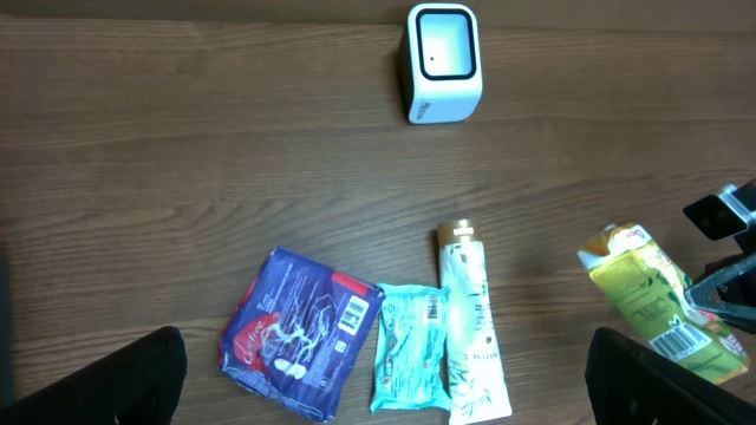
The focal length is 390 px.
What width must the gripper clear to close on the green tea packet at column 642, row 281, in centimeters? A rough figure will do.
Just about 5 centimeters.
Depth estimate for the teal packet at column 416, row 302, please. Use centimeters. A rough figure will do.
Approximately 41 centimeters.
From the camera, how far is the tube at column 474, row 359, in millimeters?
Depth: 391 millimeters.
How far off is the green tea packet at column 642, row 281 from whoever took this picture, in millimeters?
Around 317 millimeters.
